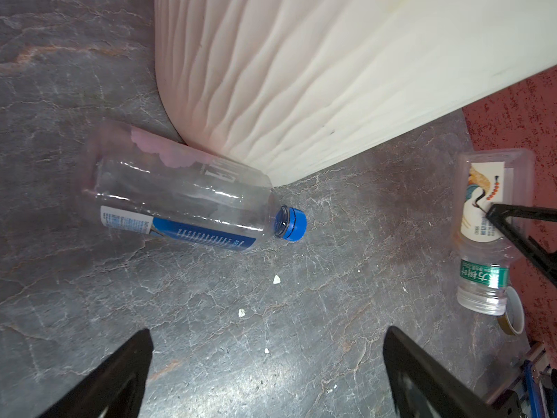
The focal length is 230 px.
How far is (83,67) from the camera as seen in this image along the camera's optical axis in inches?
7.72

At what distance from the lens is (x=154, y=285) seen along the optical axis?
19.1 centimetres

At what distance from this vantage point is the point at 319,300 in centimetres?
27.4

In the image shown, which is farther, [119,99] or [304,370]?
[304,370]

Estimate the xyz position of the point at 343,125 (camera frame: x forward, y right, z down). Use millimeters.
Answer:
(138, 37, -45)

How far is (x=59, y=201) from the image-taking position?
17.0 centimetres

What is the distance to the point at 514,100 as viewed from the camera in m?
0.584

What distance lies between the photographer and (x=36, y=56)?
0.180 meters

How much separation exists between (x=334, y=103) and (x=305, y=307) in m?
0.208

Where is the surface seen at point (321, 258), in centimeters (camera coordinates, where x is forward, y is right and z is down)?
(28.8, 5.2, 5.6)

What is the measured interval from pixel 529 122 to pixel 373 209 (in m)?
0.513

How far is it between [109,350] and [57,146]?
0.152 meters

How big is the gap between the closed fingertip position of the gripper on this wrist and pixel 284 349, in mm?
167

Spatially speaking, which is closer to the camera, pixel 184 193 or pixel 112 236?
pixel 184 193

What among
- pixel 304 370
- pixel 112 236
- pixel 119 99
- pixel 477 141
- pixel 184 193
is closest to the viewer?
pixel 184 193

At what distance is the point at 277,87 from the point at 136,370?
13.1 cm

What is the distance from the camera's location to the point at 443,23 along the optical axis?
3.17 inches

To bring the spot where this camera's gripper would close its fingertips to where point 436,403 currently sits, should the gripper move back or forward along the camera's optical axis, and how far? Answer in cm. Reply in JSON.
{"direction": "back", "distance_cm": 2.4}

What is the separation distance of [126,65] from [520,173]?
391 mm

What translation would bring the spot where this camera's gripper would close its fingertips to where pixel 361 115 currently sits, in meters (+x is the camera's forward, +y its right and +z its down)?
(0.033, 0.050, -0.097)

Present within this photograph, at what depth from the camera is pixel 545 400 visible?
1.526 feet

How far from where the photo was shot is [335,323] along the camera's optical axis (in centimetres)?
27.9

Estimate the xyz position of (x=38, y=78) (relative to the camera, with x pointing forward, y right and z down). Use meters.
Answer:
(0.178, -0.192, -0.097)

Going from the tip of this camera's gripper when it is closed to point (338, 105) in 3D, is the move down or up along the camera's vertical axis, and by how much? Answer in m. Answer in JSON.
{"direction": "up", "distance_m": 0.100}

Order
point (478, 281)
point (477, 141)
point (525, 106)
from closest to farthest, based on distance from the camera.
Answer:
point (478, 281) → point (525, 106) → point (477, 141)

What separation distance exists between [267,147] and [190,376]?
18.6 cm

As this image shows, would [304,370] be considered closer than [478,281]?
Yes
